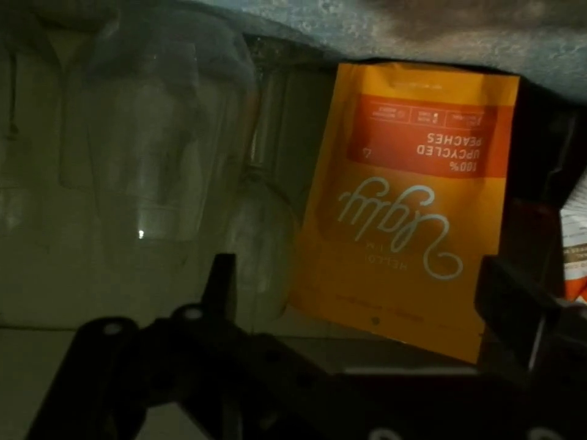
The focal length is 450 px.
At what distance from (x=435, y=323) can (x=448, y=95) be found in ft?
0.48

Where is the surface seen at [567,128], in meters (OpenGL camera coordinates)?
(0.248, 0.083, -0.421)

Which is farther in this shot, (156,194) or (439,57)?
(439,57)

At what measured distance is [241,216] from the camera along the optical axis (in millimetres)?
296

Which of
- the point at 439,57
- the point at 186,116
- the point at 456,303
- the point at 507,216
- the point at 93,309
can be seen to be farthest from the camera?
the point at 507,216

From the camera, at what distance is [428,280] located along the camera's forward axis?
0.31 m

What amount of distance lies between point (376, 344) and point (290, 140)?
0.23 meters

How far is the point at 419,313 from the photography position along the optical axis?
308 millimetres

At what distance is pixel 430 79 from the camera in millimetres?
266

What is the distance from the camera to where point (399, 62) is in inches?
10.94

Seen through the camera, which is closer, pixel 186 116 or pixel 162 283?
pixel 186 116

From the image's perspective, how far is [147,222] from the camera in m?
0.22

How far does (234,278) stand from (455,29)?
0.467 ft

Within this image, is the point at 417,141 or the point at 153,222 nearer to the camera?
the point at 153,222

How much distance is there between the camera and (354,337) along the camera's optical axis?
0.48 metres

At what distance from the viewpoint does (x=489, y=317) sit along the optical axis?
0.15 meters

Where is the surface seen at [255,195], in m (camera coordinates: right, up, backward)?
(-0.025, 0.016, -0.300)

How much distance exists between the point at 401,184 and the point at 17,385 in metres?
0.32

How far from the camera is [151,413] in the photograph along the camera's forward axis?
0.33m

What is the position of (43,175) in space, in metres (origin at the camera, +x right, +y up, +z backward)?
(-0.207, 0.037, -0.361)

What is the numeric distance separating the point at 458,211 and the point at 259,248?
0.425 ft

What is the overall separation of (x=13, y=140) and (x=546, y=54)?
14.15 inches

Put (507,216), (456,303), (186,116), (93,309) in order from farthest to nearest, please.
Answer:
(507,216)
(93,309)
(456,303)
(186,116)
